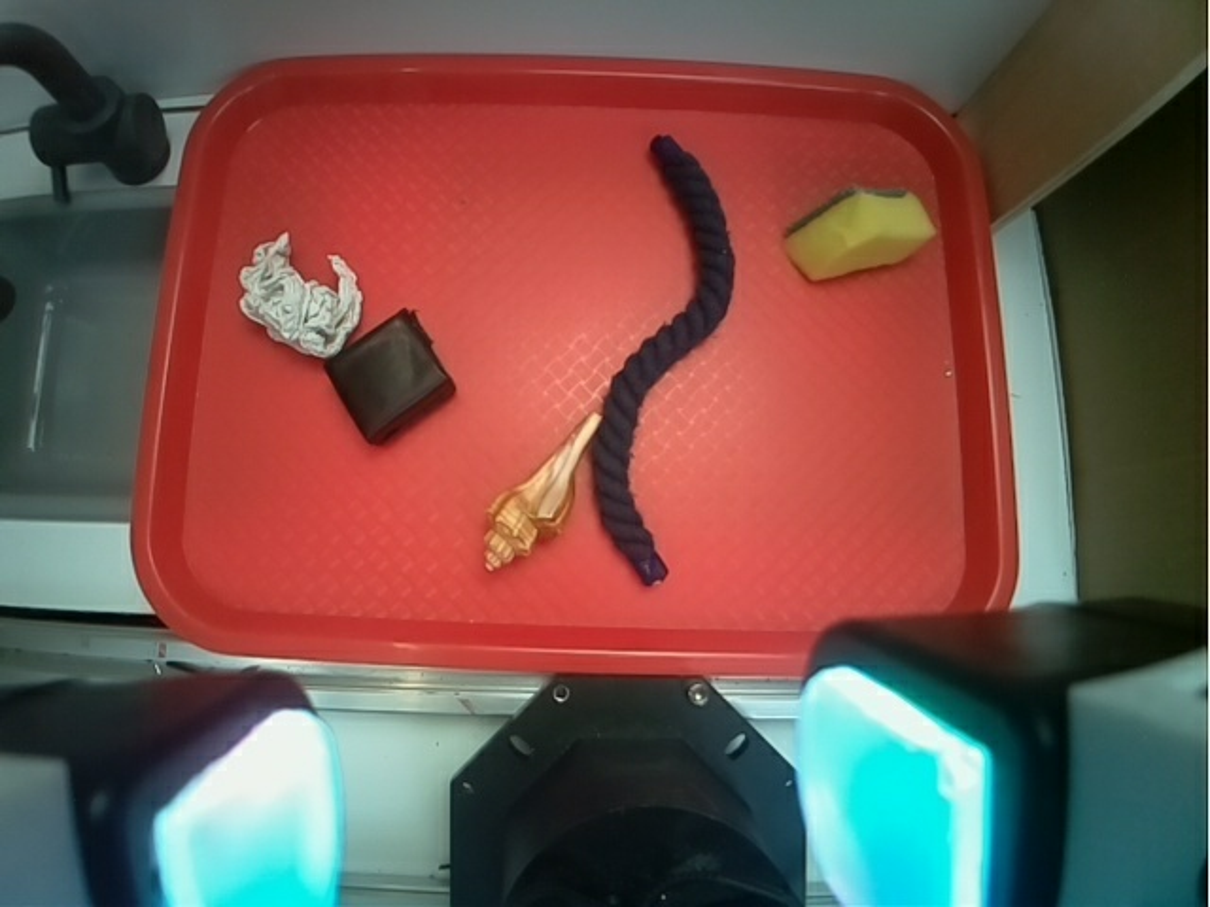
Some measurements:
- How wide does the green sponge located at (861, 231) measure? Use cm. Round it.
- Maybe 4 centimeters.
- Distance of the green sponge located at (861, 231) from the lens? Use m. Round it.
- I'd say 0.29 meters.
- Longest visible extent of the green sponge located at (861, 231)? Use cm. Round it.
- Estimated 7 centimeters.
